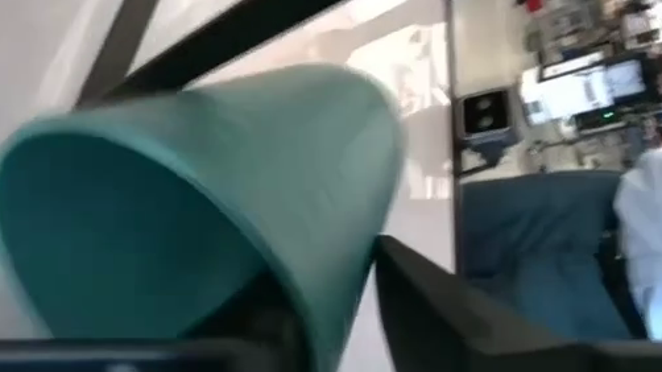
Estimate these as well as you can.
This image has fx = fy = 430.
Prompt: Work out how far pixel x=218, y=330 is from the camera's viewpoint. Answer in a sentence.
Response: The range from the camera to pixel x=218, y=330 is 6.0 cm.

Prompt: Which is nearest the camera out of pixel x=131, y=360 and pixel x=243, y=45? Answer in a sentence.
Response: Of pixel x=131, y=360 and pixel x=243, y=45, the camera is closer to pixel x=131, y=360.

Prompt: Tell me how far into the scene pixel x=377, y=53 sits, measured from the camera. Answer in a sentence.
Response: Pixel x=377, y=53 has a depth from the camera of 31.1 cm.

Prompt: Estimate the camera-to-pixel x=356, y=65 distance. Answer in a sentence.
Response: The distance between the lens and pixel x=356, y=65 is 28.3 cm.

